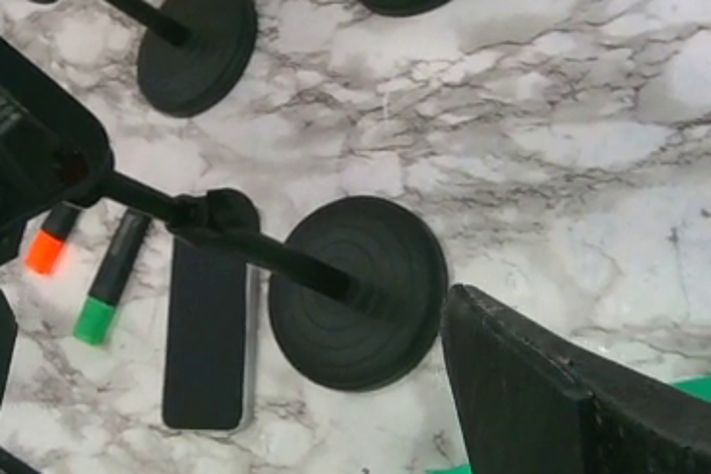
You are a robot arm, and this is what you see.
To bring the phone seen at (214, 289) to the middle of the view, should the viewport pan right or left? left
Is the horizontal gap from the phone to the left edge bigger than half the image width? no
